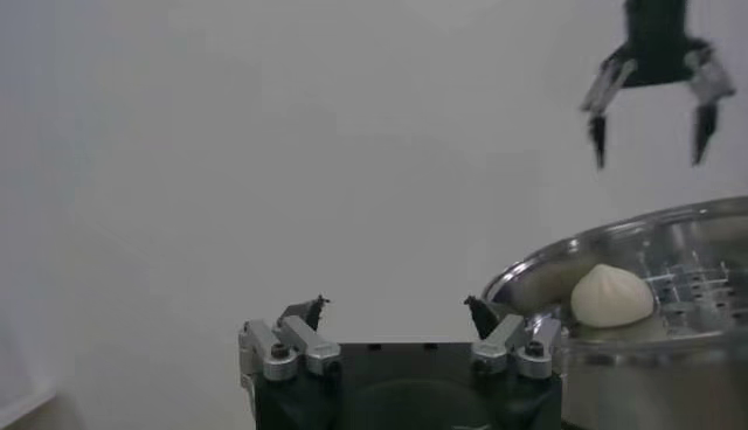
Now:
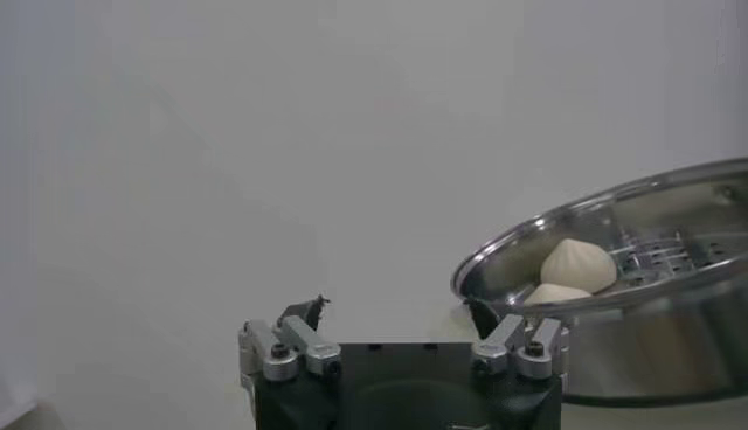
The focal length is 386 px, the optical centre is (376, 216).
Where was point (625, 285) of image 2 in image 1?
[662, 319]
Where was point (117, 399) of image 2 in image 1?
[132, 393]
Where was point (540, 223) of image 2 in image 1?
[573, 245]
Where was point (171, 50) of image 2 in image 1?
[202, 49]
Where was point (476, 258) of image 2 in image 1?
[505, 277]
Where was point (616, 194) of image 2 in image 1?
[658, 219]
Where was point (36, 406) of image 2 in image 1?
[55, 395]
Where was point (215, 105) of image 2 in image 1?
[243, 105]
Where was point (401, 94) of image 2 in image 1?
[432, 101]
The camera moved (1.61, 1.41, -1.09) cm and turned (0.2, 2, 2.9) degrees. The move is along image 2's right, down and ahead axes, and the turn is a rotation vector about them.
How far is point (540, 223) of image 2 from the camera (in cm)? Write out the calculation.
Same point in image 1: (573, 245)
Lens distortion: small
Corrected for the turn = (573, 245) rotated by (-0.2, -2, -2.9) degrees = (558, 236)
Disparity in x = 558 - 540 = 18 px
Pixels from centre = 558 - 376 = 182 px
Depth = (focal length · move right - pixels from centre · move ahead) / disparity = (386 · 1.61 - 182 · (-1.09)) / 18 = (621.46 - (-198.38)) / 18 = 819.84 / 18 = 45.5 cm
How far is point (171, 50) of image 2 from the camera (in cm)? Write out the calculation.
Same point in image 1: (202, 49)
Lens distortion: small
Corrected for the turn = (202, 49) rotated by (-0.2, -2, -2.9) degrees = (177, 57)
Disparity in y = 57 - 50 = 7 px, too small to triangulate
Estimated depth ≈ 56.4 cm
